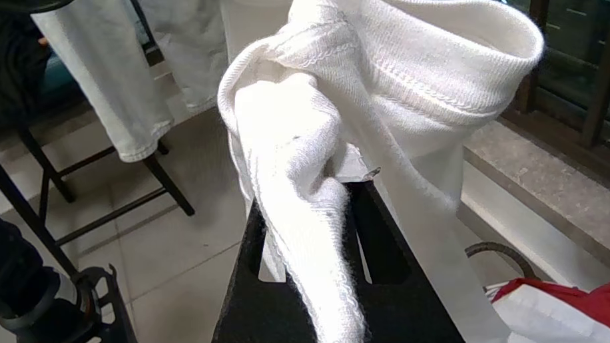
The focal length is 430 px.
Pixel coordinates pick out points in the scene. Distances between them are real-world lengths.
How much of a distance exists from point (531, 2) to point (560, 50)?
9.3cm

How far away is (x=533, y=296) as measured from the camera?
21.59 inches

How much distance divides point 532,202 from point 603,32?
28.9 centimetres

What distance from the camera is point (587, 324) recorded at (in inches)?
19.49

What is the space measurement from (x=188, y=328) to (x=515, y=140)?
81.8 centimetres

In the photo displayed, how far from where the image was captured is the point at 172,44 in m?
0.743

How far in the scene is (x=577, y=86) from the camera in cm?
73.9

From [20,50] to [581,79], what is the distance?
3.092 ft

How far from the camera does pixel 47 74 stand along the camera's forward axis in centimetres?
72.0

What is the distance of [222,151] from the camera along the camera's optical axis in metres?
1.499

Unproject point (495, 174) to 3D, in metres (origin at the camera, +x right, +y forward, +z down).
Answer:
(0.362, 0.842, 0.006)

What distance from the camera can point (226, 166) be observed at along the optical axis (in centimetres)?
142.5

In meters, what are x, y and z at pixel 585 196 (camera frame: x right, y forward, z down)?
(0.460, 0.734, 0.040)

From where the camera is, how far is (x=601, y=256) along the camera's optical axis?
68.0 cm

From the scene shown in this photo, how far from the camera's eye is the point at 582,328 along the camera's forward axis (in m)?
0.493

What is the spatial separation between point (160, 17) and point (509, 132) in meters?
0.695

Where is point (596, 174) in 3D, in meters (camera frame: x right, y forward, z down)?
(0.482, 0.739, 0.005)
